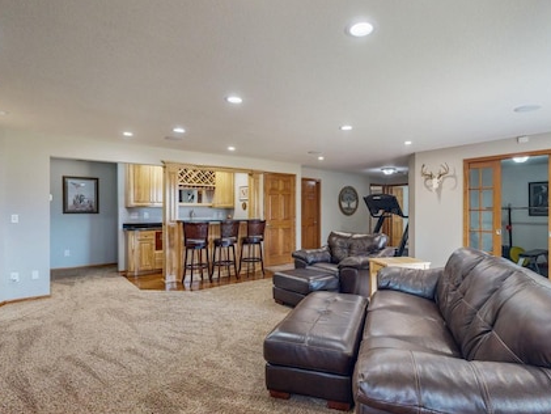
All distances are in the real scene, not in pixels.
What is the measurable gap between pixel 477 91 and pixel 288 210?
4929 mm

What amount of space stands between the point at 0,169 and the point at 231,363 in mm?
3947

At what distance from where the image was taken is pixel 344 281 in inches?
156

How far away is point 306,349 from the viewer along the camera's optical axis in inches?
77.4

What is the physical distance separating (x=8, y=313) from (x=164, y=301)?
1.67 metres

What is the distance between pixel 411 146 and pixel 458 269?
3272mm

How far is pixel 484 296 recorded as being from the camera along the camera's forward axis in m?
1.81

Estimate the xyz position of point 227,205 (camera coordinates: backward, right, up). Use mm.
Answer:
(-7712, -1077, 42)

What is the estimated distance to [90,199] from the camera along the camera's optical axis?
278 inches

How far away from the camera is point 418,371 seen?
42.9 inches

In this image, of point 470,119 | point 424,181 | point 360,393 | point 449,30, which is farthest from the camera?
point 424,181

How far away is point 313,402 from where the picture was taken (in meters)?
2.04

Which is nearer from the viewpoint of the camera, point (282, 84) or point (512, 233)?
point (282, 84)

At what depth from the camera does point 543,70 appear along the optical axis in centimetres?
234

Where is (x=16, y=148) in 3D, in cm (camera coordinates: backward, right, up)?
(-455, -334, 75)

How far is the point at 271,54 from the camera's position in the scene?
7.21 ft

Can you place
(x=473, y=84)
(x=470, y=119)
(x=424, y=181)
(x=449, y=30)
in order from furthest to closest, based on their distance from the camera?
1. (x=424, y=181)
2. (x=470, y=119)
3. (x=473, y=84)
4. (x=449, y=30)

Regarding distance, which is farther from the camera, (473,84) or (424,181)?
(424,181)

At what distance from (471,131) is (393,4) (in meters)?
3.29

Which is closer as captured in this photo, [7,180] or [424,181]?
[7,180]

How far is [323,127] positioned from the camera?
4117 millimetres

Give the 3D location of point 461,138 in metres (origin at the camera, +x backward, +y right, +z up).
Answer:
(-4.61, 2.68, 0.98)

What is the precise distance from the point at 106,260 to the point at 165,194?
8.69 ft
